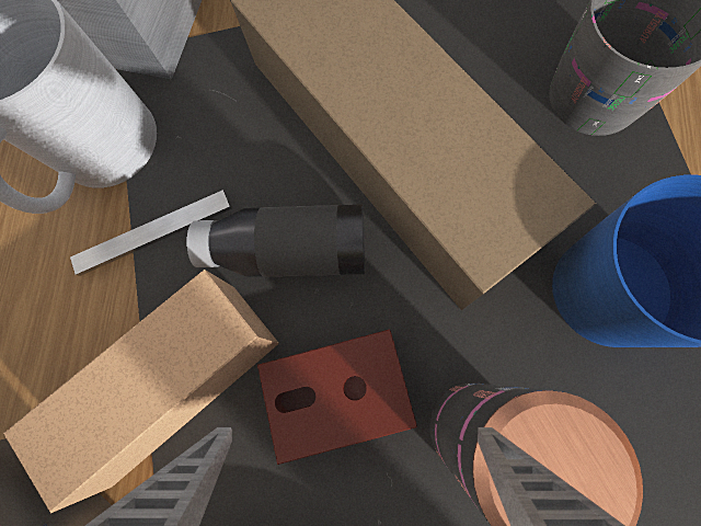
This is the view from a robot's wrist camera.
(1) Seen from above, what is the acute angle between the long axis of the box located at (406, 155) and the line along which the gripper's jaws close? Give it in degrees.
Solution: approximately 53°
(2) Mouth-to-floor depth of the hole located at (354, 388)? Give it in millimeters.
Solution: approximately 8 millimeters
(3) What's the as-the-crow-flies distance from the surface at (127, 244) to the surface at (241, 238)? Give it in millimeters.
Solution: approximately 100 millimeters
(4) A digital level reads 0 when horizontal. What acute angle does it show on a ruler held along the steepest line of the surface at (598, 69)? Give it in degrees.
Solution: approximately 88°
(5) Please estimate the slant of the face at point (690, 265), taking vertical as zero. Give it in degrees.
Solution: approximately 3°
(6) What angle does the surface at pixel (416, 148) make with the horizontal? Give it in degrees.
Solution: approximately 0°
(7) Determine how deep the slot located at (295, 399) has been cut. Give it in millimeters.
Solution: approximately 19 millimeters
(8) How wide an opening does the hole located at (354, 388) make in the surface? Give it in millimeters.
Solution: approximately 14 millimeters
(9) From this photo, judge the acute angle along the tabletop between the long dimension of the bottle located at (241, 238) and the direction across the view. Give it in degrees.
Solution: approximately 1°
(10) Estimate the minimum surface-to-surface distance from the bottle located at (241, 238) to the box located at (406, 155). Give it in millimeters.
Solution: approximately 11 millimeters
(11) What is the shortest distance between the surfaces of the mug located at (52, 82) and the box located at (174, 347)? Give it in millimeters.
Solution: approximately 103 millimeters
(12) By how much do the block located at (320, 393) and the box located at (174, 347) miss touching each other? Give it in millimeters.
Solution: approximately 6 millimeters
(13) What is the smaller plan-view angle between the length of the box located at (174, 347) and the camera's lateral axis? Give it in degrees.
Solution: approximately 41°
